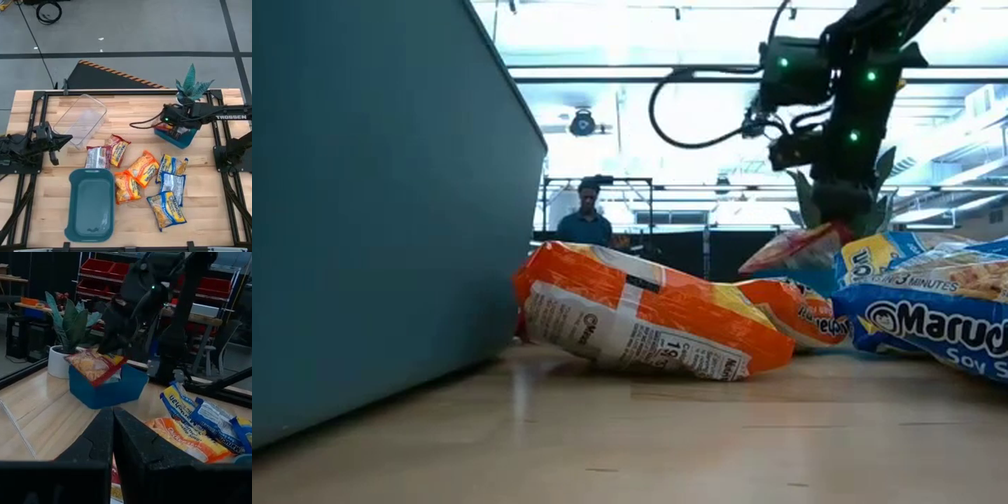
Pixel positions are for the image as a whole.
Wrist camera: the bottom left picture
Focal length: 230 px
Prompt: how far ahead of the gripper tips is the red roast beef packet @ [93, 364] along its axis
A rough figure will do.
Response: roughly 16 in

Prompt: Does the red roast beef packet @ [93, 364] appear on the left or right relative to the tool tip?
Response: left

